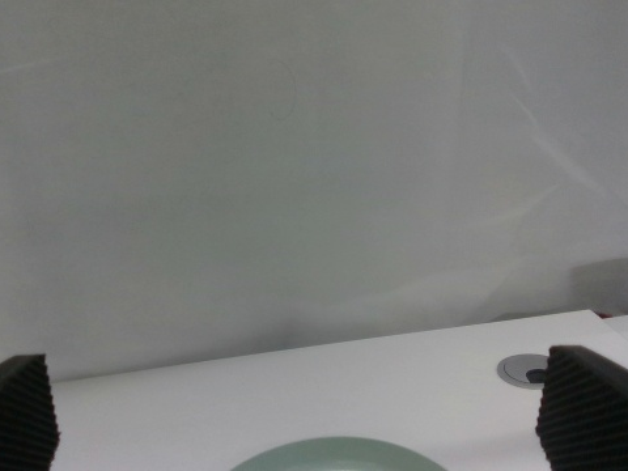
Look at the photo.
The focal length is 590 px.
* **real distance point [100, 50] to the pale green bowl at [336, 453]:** 39.5 cm
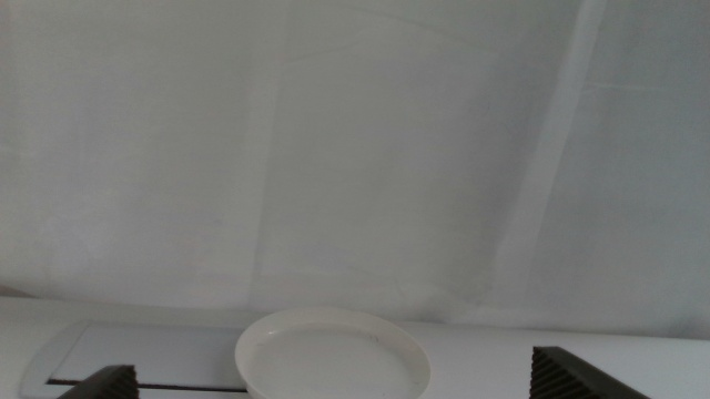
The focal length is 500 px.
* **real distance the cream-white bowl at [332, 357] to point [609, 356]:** 30.6 cm
